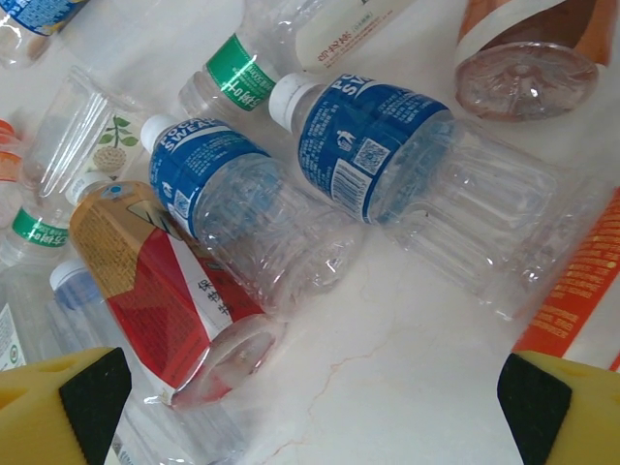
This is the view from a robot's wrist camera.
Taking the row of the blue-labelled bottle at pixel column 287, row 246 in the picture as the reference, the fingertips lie below it.
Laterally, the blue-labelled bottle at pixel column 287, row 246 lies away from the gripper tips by 0.012 meters to the left.
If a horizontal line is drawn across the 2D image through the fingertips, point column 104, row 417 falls below it.
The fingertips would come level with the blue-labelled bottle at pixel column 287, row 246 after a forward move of 0.086 meters.
